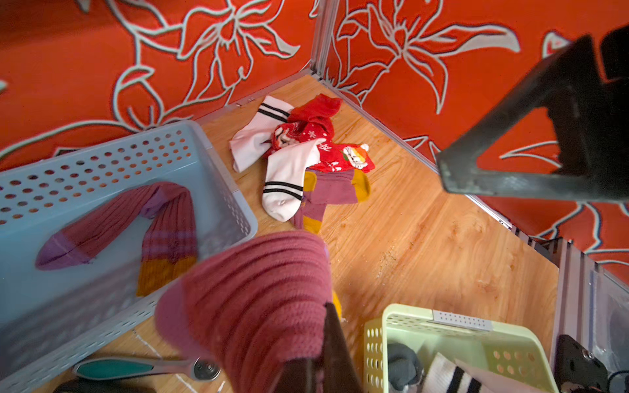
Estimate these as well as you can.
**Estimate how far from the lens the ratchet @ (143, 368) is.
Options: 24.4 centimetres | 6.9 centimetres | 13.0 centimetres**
24.4 centimetres

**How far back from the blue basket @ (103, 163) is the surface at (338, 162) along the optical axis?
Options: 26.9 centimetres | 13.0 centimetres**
13.0 centimetres

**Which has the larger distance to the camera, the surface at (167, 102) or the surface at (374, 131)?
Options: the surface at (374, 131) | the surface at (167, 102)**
the surface at (374, 131)

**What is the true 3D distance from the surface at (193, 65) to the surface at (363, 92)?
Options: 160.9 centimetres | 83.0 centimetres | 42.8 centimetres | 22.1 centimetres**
42.8 centimetres

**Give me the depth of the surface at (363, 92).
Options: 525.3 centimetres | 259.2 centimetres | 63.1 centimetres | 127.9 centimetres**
63.1 centimetres

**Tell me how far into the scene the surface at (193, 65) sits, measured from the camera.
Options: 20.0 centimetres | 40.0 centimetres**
40.0 centimetres

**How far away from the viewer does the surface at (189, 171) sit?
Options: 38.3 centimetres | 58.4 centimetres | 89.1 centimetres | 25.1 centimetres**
38.3 centimetres

